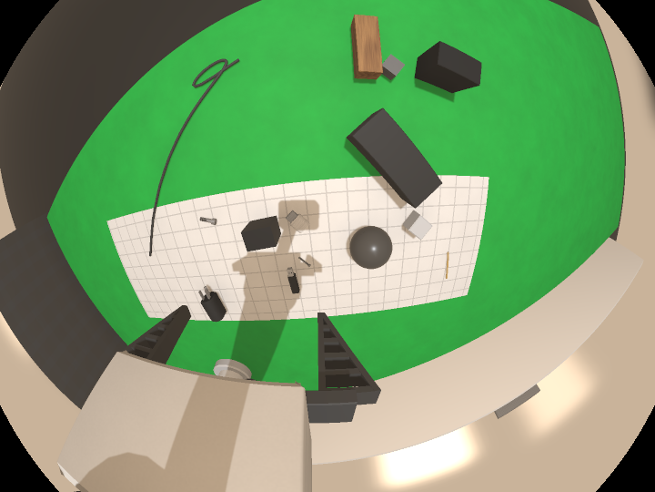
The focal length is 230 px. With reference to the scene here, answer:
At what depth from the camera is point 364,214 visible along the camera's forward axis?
0.304m

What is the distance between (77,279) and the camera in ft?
1.089

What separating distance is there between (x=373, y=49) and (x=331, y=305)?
373 millimetres

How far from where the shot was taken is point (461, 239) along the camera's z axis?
0.327m

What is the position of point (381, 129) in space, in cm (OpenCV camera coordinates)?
(5.7, -12.2, 21.2)

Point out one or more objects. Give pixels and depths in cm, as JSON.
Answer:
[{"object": "block", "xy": [261, 233], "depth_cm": 26.4}, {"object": "bolt", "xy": [209, 220], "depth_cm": 28.9}, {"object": "cube", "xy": [417, 225], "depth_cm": 28.5}, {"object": "plug", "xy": [297, 221], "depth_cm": 29.3}, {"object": "ball", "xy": [370, 247], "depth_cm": 26.6}]

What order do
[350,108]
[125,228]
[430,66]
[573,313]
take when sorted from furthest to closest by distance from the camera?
[573,313] → [125,228] → [350,108] → [430,66]

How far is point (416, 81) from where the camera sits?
0.228 m

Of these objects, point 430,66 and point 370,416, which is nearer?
point 430,66

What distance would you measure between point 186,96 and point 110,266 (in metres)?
0.378

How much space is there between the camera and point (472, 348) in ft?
1.620

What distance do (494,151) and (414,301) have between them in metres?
0.289

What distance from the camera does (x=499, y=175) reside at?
0.282 metres

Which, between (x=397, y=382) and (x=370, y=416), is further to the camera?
(x=397, y=382)

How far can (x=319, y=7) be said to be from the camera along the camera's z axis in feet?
0.583

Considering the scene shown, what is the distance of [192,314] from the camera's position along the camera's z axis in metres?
0.371

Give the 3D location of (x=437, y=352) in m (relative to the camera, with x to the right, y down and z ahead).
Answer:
(0.258, 0.250, 0.451)

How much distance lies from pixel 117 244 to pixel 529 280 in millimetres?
887
